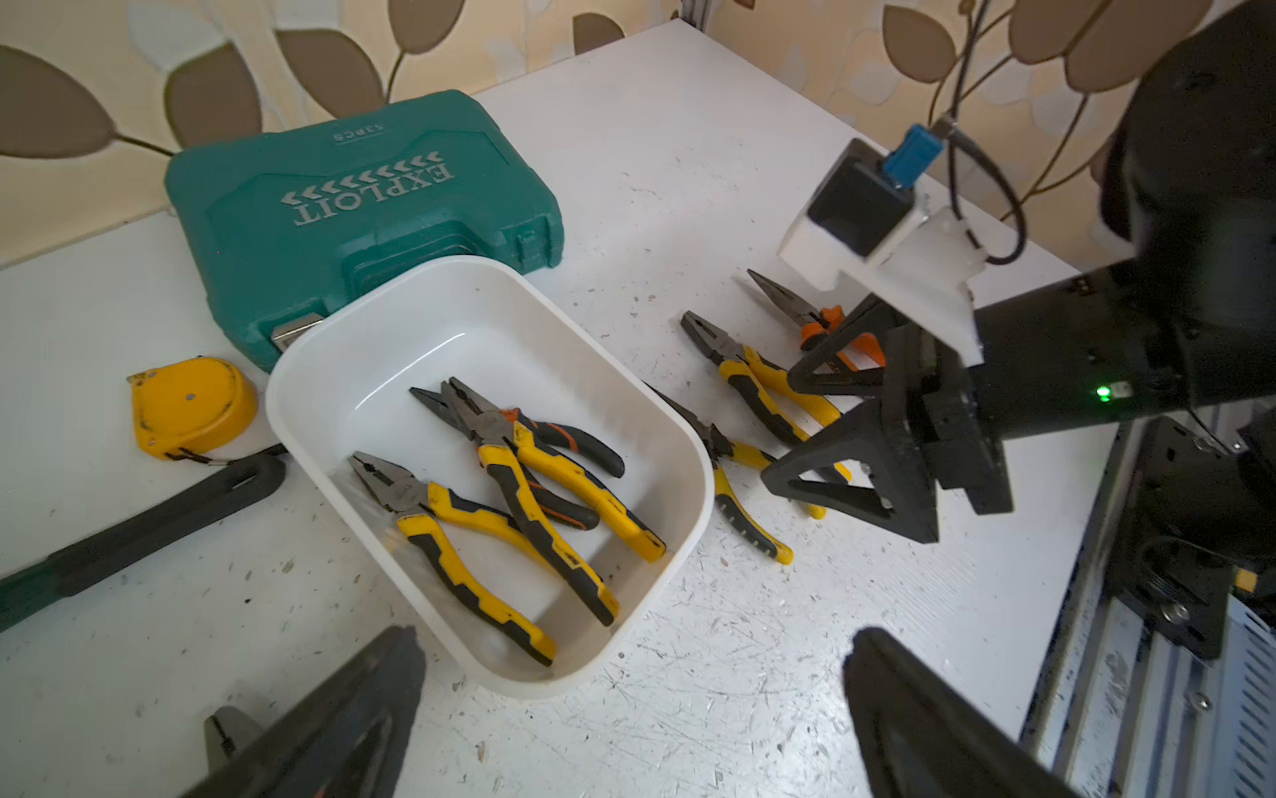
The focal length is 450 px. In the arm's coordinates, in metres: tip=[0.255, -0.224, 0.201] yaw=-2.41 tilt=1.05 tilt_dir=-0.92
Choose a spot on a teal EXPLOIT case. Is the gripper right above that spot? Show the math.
Teal EXPLOIT case: at (312, 211)
Going straight down, the gripper lands at: (593, 681)
Offset right in the picture ~ -0.219 m
Offset up in the picture ~ 0.271 m
Picture right, in the arm's axes = (cos(yaw), sin(yaw)) = (cos(-2.41), sin(-2.41)) = (-0.744, -0.668)
Picture up, in the arm's axes = (-sin(yaw), cos(yaw)) = (0.668, -0.744)
Move = offset right * picture right + offset up * picture up = -0.219 * (-0.744, -0.668) + 0.271 * (0.668, -0.744) = (0.344, -0.055) m
New position = tip + move = (0.255, -0.224) + (0.344, -0.055) = (0.599, -0.279) m
Length of the move = sqrt(0.344**2 + (-0.055)**2) = 0.348 m
Lined up (within 0.02 m)? 0.348 >= 0.02, so no
